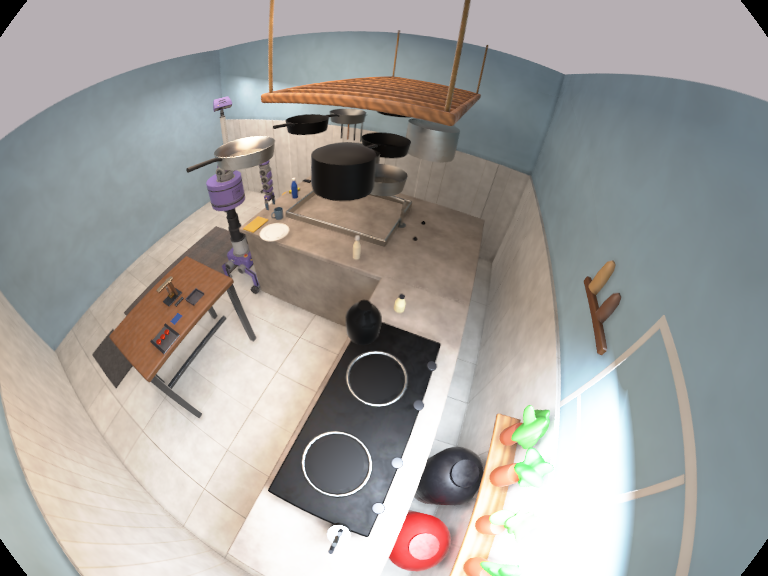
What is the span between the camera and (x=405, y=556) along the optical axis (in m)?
0.950

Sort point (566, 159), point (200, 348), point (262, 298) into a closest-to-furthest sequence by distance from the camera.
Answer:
point (566, 159), point (200, 348), point (262, 298)

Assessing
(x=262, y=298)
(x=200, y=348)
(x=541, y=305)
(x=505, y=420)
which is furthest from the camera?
(x=262, y=298)

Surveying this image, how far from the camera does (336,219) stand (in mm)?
2419

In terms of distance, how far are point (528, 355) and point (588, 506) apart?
3.287 feet

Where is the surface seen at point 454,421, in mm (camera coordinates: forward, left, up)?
(2124, -603, -1142)

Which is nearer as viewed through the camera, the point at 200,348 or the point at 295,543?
the point at 295,543

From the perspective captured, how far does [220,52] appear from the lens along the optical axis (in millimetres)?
2628

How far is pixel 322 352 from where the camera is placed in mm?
2465

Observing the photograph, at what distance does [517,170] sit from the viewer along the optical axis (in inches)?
106.83

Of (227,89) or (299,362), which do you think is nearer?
(299,362)

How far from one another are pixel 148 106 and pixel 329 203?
10.208ft

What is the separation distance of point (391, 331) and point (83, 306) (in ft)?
13.810

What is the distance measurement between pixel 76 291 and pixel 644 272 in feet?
16.829

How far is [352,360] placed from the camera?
139.2cm

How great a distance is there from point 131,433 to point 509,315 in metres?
3.559

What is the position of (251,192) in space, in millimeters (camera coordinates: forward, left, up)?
(4348, 2368, 1707)

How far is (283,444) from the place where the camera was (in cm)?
184.0

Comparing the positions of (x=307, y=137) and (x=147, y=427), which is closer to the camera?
(x=147, y=427)

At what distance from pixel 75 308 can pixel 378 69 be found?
16.255 feet

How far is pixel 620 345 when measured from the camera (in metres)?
0.664

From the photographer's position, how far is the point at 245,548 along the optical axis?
73.0 cm

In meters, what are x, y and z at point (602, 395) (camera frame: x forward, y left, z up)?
(0.664, -0.722, -0.355)
